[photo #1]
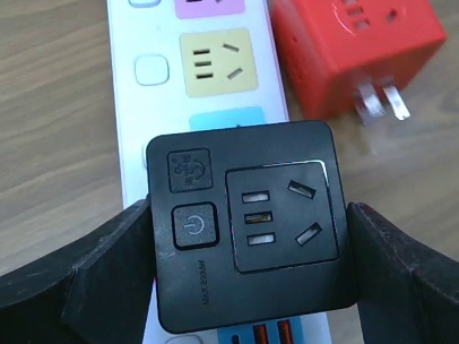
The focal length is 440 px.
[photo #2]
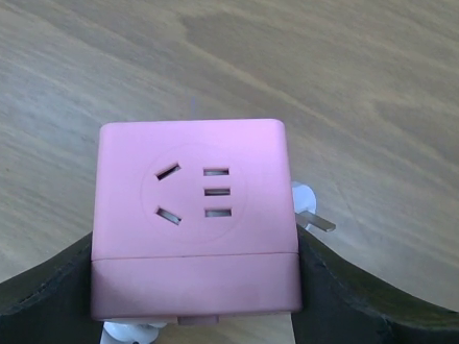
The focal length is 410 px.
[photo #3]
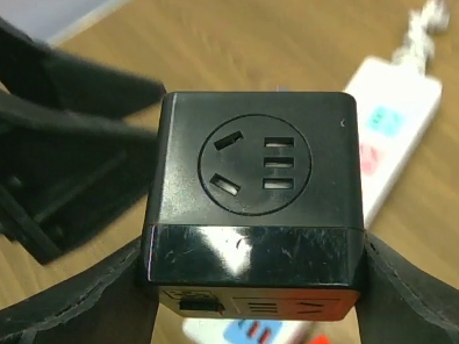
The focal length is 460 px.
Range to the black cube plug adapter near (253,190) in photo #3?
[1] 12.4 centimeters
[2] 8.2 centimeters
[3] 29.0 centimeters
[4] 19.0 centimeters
1
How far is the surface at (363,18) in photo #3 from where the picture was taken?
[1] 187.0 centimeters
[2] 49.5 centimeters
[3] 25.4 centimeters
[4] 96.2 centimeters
2
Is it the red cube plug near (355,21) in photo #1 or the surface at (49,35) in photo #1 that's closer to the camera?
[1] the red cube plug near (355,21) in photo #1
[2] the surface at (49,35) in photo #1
1
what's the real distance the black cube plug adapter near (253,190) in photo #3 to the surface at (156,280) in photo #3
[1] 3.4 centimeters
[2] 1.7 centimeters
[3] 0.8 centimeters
1
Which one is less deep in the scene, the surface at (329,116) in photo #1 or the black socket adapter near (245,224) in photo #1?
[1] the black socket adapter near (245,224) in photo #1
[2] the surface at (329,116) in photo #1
1
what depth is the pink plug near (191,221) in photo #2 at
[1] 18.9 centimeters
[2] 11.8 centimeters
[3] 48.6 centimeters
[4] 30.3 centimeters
2
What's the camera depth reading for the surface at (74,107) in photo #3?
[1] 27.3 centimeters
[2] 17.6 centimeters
1
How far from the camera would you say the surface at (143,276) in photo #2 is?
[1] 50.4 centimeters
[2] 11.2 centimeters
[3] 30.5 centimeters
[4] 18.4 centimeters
2
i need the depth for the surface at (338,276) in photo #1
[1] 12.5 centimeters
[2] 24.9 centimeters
1
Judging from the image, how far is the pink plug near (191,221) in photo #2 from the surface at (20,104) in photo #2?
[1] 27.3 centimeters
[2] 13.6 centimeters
2
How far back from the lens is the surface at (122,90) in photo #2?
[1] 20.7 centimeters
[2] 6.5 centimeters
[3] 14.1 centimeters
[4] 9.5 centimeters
1
